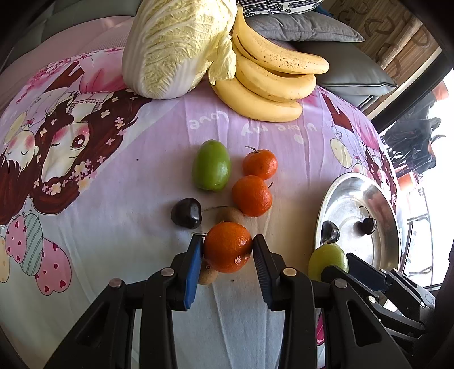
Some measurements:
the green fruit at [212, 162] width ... 34 mm.
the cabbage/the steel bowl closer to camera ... The cabbage.
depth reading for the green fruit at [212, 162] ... 151 mm.
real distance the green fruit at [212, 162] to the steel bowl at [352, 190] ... 223 mm.
